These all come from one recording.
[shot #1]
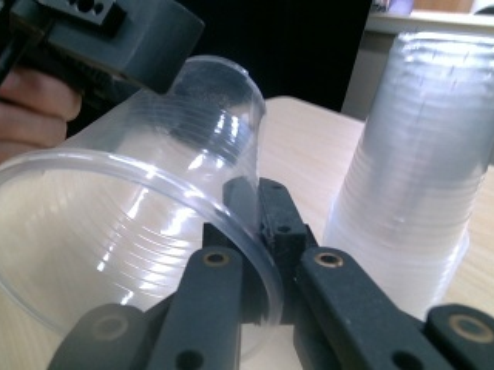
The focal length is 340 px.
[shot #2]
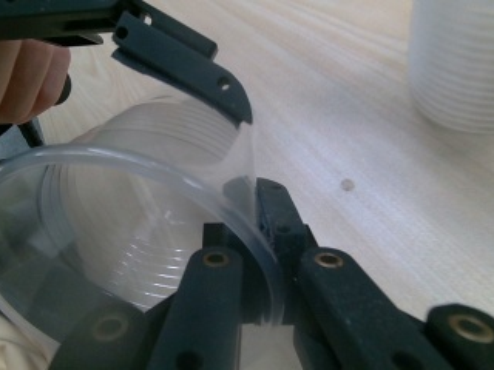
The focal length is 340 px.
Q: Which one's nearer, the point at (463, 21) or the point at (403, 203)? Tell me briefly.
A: Should be the point at (463, 21).
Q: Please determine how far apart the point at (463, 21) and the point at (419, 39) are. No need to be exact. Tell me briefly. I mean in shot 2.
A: approx 25mm
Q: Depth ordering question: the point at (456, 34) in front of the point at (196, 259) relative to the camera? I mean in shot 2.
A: No.
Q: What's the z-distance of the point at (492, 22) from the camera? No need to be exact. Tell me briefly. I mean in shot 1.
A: 1333mm from the camera.
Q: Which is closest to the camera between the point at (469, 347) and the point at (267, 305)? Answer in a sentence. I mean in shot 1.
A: The nearer one is the point at (469, 347).
